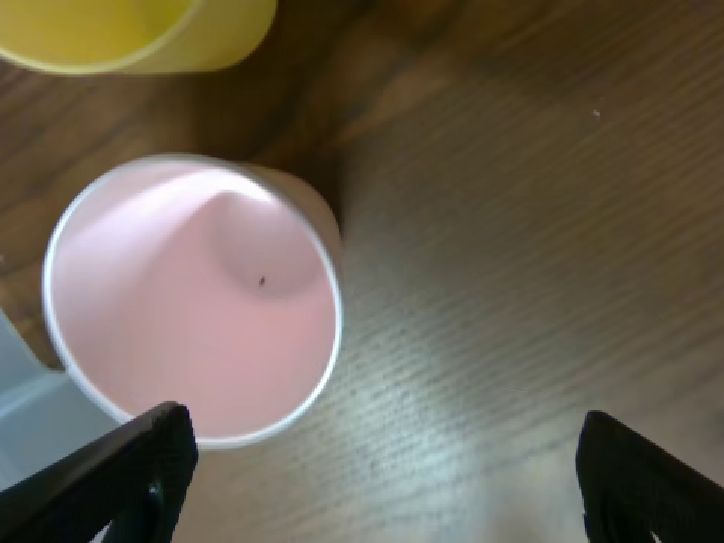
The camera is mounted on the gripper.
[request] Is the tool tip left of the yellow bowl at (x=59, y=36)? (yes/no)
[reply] No
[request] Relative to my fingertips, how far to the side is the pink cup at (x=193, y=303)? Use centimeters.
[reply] Something like 6.9 centimeters to the left.
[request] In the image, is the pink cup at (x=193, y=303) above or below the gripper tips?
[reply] The pink cup at (x=193, y=303) appears above the gripper tips in the image.
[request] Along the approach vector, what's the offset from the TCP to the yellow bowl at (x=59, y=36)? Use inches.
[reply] The yellow bowl at (x=59, y=36) is 2.5 inches ahead.
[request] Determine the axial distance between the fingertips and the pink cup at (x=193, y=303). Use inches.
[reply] That'd be 3.5 inches.
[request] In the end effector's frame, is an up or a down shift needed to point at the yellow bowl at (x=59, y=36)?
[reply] It's up in the gripper's frame.
